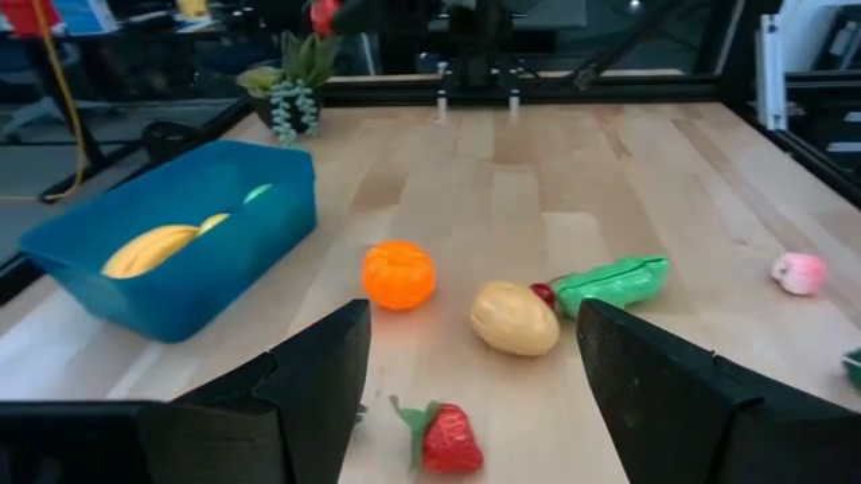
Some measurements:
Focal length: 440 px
For a grab at the centre of this view, which way would the grab be too far relative to the green pea pod, right or left?
Answer:
Left.
Which side of the small red strawberry @ (447, 449), left or right from the camera's view, is nearer to the green pea pod for a hand to reach in?
Answer:
Right.
Scanning upward from the bottom edge of the image, which of the small red strawberry @ (447, 449) or the potato do you hit first?
Answer:
The small red strawberry.
